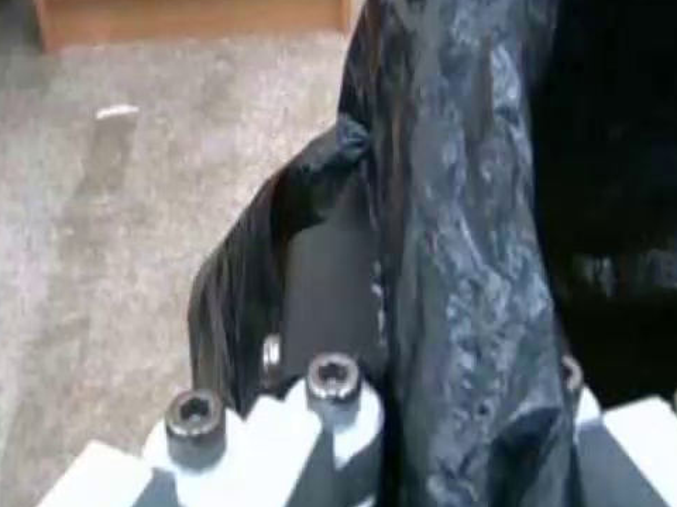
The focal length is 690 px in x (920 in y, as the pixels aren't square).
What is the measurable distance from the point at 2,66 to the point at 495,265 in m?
0.904

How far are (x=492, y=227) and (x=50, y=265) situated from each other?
629 mm

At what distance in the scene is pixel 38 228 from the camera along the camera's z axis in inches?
26.83

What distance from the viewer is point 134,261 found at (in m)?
0.655

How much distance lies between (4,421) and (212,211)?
24.2 cm

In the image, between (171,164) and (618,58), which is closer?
(618,58)

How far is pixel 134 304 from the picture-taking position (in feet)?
2.044

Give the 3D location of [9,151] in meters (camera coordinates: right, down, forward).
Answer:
(-0.365, -0.085, 0.757)

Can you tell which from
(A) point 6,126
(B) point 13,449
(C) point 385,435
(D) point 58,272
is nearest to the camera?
(C) point 385,435

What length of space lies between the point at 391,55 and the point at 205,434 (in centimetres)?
6.0

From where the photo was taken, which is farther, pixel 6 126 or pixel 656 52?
pixel 6 126

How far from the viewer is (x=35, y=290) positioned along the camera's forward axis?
0.632 m

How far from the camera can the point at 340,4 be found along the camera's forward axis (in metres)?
0.899

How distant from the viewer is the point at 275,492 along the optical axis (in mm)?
79

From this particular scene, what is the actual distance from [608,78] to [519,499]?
12.2cm

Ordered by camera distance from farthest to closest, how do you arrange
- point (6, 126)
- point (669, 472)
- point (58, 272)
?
point (6, 126) > point (58, 272) > point (669, 472)

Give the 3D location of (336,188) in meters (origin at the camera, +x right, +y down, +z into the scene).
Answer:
(0.000, -0.010, 0.133)

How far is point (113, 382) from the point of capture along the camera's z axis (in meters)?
0.571

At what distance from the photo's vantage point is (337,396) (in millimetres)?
94

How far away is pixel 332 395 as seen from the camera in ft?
0.308

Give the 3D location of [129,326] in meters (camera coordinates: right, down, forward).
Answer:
(-0.184, 0.047, 0.607)

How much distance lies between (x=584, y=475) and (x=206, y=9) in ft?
2.830

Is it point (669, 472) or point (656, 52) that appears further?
point (656, 52)
